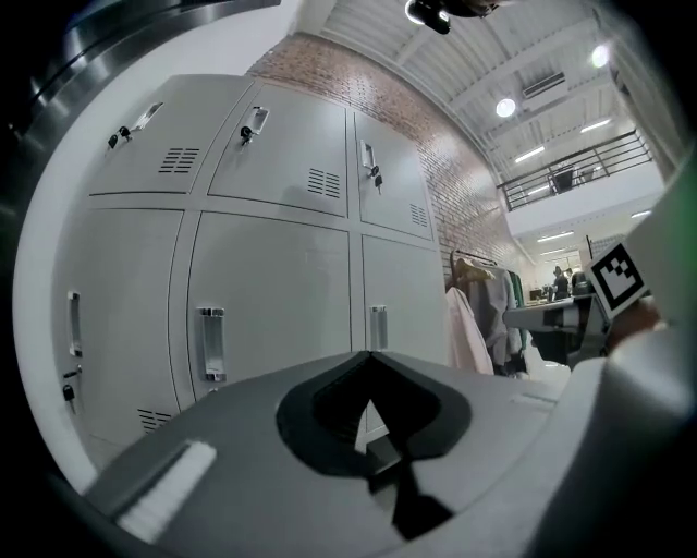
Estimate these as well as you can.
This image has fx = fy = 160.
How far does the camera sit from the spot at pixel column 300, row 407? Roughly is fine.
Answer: approximately 56 mm
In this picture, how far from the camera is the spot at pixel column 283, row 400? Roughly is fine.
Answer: approximately 58 mm
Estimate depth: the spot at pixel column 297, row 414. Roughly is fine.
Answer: approximately 52 mm
